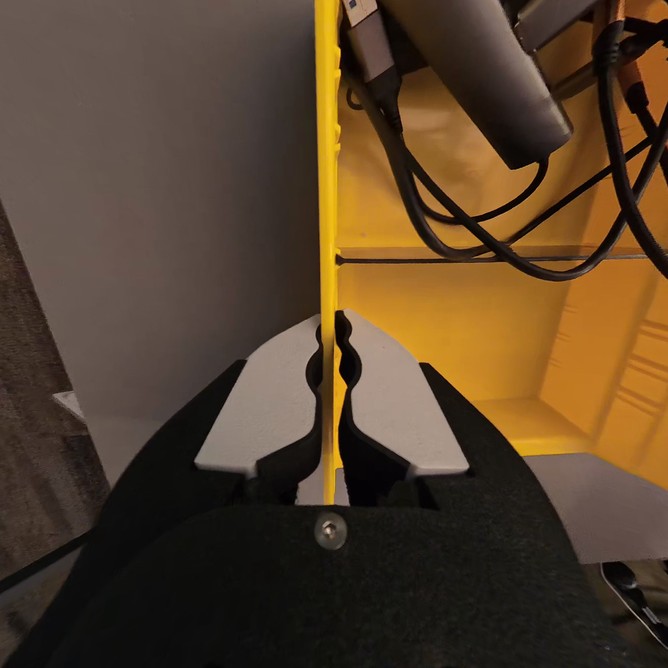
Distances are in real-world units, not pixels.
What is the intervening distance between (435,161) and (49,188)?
0.787ft

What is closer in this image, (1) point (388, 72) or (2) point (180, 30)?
(1) point (388, 72)

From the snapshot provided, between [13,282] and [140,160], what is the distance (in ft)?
3.640

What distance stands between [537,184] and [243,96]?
7.21 inches

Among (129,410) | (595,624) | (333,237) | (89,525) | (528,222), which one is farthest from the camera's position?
(89,525)

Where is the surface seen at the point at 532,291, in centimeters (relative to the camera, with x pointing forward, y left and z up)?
(21.1, -15.0, 3.2)

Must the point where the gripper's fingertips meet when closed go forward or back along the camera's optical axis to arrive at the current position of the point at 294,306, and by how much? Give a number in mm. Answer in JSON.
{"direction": "forward", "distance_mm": 66}

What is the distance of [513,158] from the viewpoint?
5.24 inches

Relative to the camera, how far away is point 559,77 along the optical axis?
0.164 meters

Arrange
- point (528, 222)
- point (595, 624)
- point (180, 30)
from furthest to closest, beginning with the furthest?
point (528, 222)
point (180, 30)
point (595, 624)

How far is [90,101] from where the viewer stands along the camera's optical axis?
6.28 inches

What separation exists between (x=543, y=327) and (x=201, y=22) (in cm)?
29.7

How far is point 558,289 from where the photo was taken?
21.2 cm

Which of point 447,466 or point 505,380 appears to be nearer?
point 447,466

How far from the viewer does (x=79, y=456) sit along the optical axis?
109.7 centimetres

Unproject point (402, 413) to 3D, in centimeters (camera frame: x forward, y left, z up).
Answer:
(7.7, -1.9, -2.2)

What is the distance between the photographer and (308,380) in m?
0.091

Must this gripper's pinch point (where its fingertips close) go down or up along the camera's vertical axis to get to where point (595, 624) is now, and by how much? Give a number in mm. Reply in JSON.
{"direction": "down", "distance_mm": 53}

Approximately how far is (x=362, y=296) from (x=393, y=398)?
132 mm

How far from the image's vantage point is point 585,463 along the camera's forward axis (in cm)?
28.9

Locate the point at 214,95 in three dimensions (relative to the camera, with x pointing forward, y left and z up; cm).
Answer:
(16.3, 7.0, 13.9)

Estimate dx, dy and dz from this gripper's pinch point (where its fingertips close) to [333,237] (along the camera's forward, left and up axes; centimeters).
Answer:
(-3.6, -0.1, 2.9)

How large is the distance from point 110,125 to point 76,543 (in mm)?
1502

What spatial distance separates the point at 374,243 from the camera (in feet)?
0.638

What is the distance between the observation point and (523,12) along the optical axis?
100 mm

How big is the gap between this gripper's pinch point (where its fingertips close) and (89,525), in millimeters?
1738
